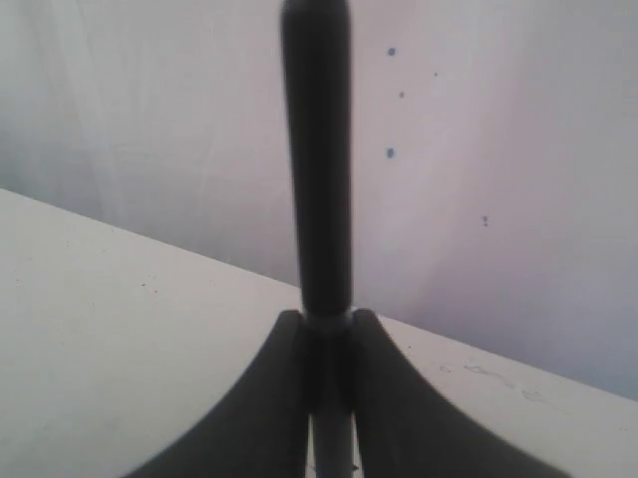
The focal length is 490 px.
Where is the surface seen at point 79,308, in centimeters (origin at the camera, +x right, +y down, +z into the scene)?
(-25.4, 9.7, 52.7)

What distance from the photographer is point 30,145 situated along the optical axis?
862mm

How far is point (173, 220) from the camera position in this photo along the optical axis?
744 mm

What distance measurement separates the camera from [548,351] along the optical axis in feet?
1.665

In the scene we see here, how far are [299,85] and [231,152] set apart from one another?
22.16 inches

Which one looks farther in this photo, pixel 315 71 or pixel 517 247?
pixel 517 247

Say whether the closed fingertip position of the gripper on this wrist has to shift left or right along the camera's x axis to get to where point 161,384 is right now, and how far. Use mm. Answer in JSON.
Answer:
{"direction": "left", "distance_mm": 139}

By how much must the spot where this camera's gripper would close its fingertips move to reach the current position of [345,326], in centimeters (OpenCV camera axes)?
(0.4, -1.1, -1.9)

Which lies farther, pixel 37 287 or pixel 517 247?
pixel 37 287

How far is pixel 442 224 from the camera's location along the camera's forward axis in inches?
20.09

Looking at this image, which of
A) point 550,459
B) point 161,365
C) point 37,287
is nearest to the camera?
point 550,459

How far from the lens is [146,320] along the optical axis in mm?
514

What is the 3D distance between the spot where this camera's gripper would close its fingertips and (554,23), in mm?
373

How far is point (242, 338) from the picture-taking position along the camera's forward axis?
49.3 cm

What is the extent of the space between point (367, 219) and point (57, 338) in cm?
33.9

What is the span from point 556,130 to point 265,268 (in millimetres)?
404

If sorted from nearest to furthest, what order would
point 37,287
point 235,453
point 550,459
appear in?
point 235,453
point 550,459
point 37,287

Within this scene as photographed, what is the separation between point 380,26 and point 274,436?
1.469 feet

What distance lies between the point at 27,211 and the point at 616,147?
745 mm

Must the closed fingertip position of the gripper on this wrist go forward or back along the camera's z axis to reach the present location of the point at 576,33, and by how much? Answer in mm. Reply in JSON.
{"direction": "forward", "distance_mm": 262}

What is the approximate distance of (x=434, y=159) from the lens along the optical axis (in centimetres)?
48.6

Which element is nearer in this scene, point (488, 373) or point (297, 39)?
point (297, 39)

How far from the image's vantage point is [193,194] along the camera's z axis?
2.290 feet

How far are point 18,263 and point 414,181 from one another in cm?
48.2

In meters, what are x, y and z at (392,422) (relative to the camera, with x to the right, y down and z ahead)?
(0.011, 0.030, 0.071)

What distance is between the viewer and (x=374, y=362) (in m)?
0.090

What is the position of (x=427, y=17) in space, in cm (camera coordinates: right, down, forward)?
(9.6, -17.6, 43.5)
